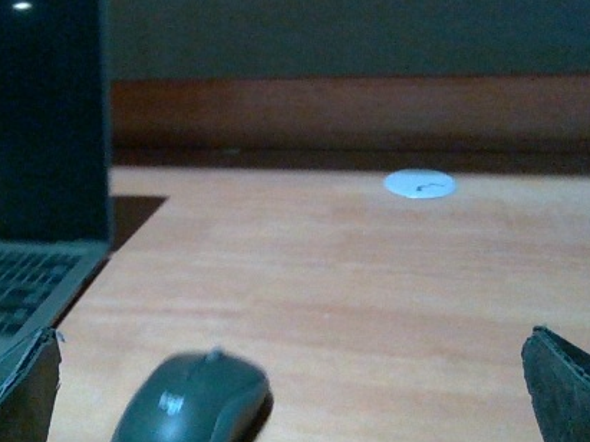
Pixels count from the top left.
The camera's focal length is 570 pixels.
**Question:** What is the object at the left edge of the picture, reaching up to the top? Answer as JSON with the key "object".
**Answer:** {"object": "laptop"}

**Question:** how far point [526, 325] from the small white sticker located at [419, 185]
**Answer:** Roughly 219 millimetres

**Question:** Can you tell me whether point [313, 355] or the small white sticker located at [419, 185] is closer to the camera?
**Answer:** Point [313, 355]

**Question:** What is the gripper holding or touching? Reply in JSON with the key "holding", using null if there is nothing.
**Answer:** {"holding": null}

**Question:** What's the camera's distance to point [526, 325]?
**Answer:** Roughly 369 millimetres

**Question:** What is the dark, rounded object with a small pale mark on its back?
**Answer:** It is a computer mouse.

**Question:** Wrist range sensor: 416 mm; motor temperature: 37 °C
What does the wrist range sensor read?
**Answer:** 416 mm

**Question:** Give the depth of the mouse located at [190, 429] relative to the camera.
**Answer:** Roughly 244 millimetres

